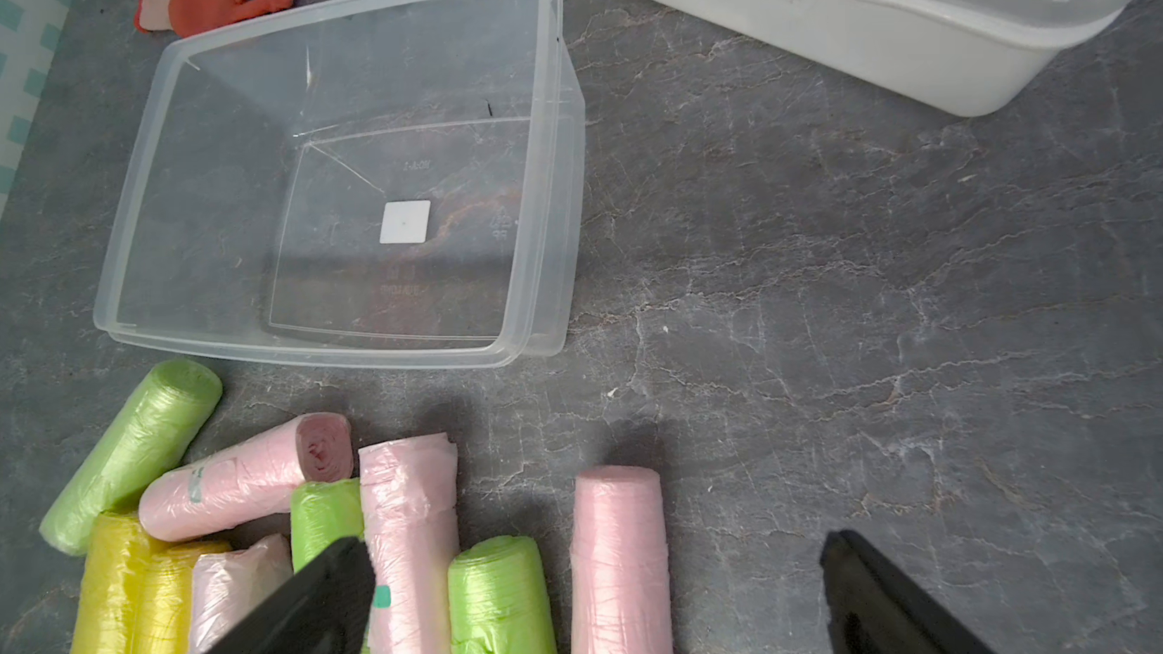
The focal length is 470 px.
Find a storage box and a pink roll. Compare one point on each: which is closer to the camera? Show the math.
Storage box: pixel (351, 205), depth ≈ 37.7 cm
Pink roll: pixel (233, 486), depth ≈ 29.8 cm
Comparison: 29.8 < 37.7
Answer: pink roll
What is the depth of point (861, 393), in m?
0.248
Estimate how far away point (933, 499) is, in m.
0.230
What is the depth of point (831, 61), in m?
0.277
